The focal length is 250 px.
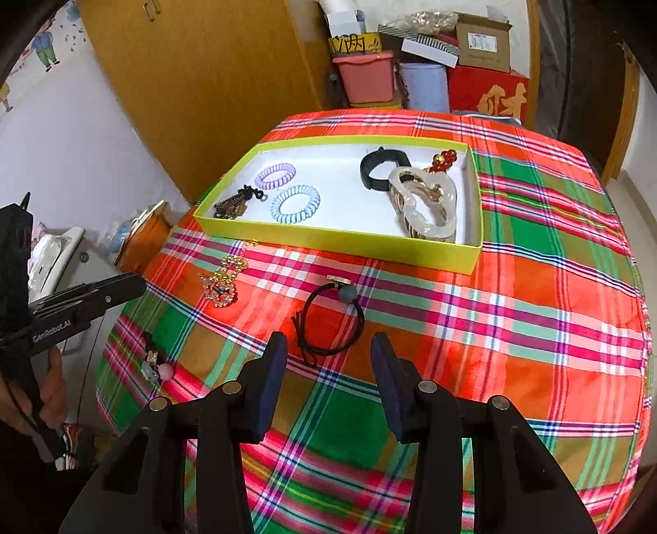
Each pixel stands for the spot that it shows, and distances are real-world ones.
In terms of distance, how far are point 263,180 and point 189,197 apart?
41.49 inches

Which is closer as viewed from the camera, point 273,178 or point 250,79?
point 273,178

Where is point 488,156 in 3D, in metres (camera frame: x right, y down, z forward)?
(0.203, -0.150, 0.244)

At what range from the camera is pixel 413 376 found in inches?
3.24

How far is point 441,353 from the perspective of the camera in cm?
14.8

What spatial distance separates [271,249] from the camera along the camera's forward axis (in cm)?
23.5

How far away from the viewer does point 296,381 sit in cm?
16.1

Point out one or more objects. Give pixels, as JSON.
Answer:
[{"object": "black hair tie", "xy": [333, 321]}]

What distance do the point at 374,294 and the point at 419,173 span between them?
11.5 centimetres

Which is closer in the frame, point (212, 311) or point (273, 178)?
point (212, 311)

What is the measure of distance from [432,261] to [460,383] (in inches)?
3.53

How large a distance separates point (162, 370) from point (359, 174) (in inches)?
10.99

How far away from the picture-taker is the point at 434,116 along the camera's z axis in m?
0.322

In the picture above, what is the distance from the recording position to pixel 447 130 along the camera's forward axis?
0.293m

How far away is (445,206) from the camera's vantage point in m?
0.170

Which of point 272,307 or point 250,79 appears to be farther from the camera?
point 250,79

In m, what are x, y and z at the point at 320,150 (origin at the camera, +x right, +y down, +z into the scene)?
(-0.009, -0.159, 0.293)

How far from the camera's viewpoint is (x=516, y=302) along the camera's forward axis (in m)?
0.149
